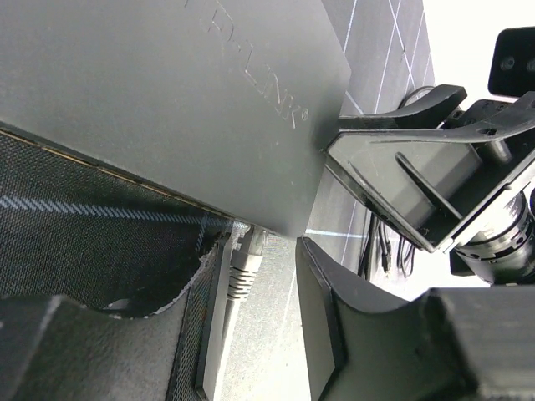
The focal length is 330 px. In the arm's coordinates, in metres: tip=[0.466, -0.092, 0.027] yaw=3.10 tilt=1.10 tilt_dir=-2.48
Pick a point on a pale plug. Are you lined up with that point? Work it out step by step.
Pale plug: pixel (242, 271)
Where the gripper would land if lowered vertically: (260, 242)
Error right in the image ~ -0.013 m
Error up in the image ~ -0.010 m
Image right, in the arm's axes = (cos(yaw), sin(yaw)) = (cos(3.10), sin(3.10)) = (-0.999, 0.042)
Image up, in the arm's axes = (-sin(yaw), cos(yaw)) = (-0.042, -0.999)
Move = error right * image right + error up * image up = -0.013 * (-0.999, 0.042) + (-0.010) * (-0.042, -0.999) = (0.013, 0.009) m
New position = tip + move = (0.466, -0.092) + (0.013, 0.009) = (0.479, -0.083) m
Distance to move = sqrt(0.013**2 + 0.009**2) = 0.016 m
Lined up (within 0.02 m)? 0.016 < 0.02, so yes
